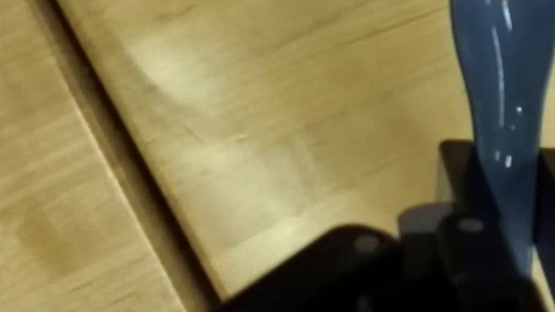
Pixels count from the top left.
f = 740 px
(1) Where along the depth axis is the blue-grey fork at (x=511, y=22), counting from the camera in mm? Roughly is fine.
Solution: 155
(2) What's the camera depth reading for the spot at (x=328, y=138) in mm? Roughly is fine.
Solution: 253
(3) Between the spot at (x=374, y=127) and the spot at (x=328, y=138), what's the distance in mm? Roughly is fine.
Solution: 16
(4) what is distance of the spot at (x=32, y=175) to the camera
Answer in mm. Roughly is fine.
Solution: 267
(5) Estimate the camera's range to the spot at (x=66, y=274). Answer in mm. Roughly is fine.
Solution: 271
